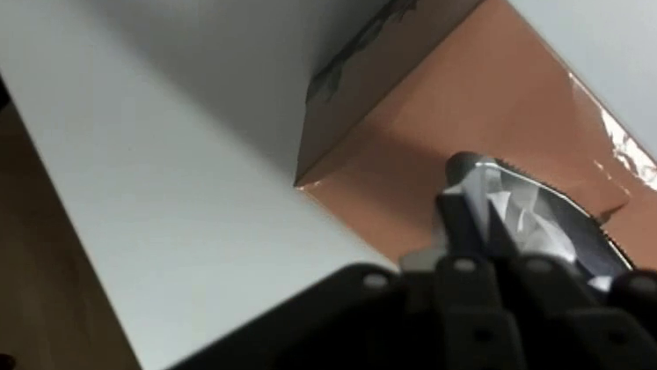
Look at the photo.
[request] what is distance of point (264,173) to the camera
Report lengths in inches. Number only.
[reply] 16.4
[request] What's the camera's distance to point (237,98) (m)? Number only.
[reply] 0.390
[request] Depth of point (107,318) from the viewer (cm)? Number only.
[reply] 142.9
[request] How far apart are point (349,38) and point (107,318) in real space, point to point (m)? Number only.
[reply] 1.228
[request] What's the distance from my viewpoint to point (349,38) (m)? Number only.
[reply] 0.368
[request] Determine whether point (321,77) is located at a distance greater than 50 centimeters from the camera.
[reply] no
